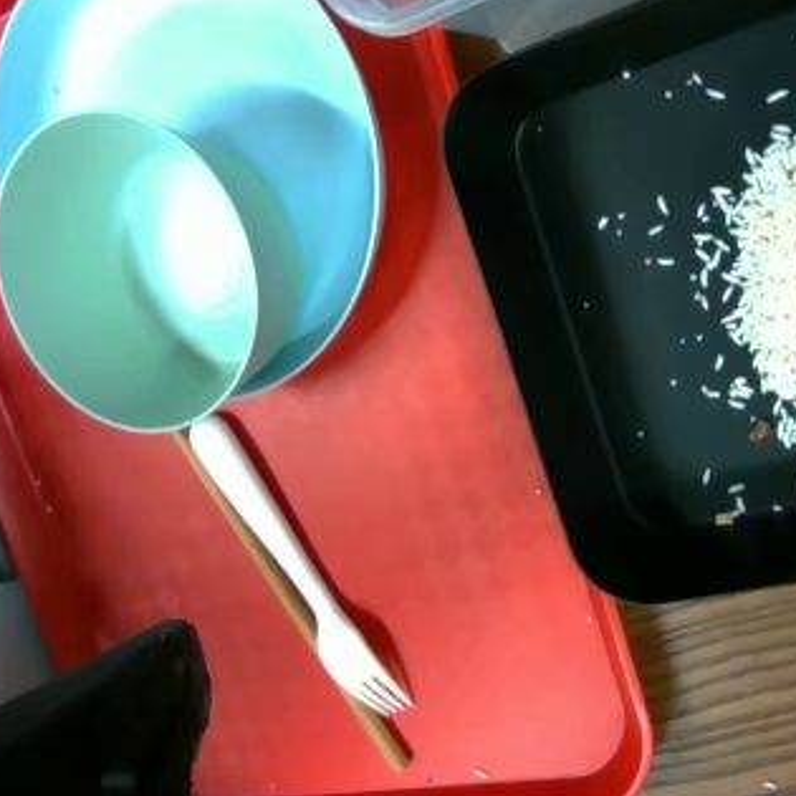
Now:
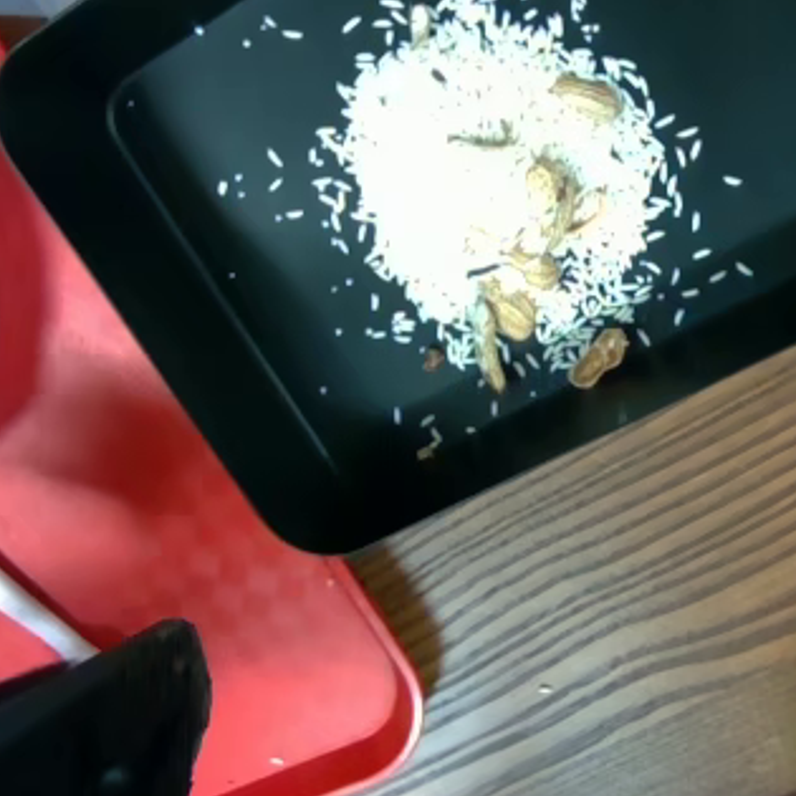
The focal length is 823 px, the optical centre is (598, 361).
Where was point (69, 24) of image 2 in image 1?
[537, 53]
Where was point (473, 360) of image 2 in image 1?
out of view
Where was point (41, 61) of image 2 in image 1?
[495, 79]
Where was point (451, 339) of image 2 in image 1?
[785, 416]
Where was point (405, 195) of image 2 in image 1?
[787, 268]
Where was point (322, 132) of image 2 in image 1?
[716, 191]
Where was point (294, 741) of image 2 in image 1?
[503, 760]
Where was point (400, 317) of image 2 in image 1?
[740, 382]
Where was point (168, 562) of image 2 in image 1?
[439, 556]
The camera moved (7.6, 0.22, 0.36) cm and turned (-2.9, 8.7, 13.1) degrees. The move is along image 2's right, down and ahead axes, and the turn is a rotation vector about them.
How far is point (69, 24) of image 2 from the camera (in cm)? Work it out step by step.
Same point in image 1: (537, 53)
Lens distortion: small
With the camera's turn undone = (537, 53) rotated by (2.9, -8.7, -13.1) degrees = (330, 33)
Parallax in x = 330 - 69 = 261 px
Pixels from centre = 330 - 598 = -268 px
Depth = (focal length * move right - pixels from centre * move ahead) / parallax = (823 * 7.6 - (-268) * 0.36) / 261 = (6254.8 - (-96.48)) / 261 = 6351.28 / 261 = 24.3 cm
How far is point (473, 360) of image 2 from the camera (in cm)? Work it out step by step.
Same point in image 1: out of view, so can't triangulate
Depth ≈ 29.8 cm
